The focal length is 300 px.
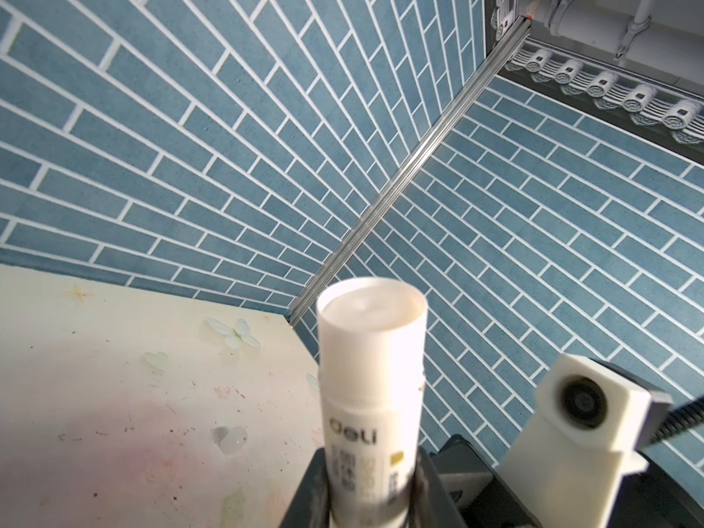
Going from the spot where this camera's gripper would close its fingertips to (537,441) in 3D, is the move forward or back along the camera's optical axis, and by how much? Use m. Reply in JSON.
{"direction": "forward", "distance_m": 0.049}

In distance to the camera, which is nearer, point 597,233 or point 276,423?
point 276,423

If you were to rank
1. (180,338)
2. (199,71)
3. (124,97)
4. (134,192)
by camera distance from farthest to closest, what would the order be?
1. (180,338)
2. (134,192)
3. (199,71)
4. (124,97)

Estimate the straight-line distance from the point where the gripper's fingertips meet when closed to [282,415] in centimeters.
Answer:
48.4

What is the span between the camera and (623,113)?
61.8cm

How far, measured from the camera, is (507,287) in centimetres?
64.0

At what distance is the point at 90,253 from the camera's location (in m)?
0.473

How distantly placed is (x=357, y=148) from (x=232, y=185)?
28.3 cm

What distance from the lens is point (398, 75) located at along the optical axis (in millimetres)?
631

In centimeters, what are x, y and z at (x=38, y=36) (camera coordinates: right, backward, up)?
(-31.2, -33.5, 21.3)

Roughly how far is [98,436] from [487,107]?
0.927 meters

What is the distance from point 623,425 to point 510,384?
56.4cm

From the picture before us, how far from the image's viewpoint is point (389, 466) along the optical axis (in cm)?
6.5

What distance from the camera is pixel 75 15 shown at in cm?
34.1

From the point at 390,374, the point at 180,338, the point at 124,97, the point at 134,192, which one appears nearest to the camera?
the point at 390,374

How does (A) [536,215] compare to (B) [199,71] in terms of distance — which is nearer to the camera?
(B) [199,71]

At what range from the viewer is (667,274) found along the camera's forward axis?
1.705ft

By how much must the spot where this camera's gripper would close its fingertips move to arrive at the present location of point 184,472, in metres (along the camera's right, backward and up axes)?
(-0.196, -0.244, -0.165)

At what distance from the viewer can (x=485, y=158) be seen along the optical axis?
2.403ft

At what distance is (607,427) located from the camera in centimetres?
11.3

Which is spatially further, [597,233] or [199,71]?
[597,233]

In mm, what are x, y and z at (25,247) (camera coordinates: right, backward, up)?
(-434, -422, 20)

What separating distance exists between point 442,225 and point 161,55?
596 mm

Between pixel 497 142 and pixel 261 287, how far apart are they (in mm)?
670

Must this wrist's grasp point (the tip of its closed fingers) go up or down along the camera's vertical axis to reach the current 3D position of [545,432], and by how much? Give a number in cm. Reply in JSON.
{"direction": "down", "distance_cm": 2.0}

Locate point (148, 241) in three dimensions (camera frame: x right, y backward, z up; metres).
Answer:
(-0.336, -0.516, 0.032)

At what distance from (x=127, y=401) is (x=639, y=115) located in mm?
999
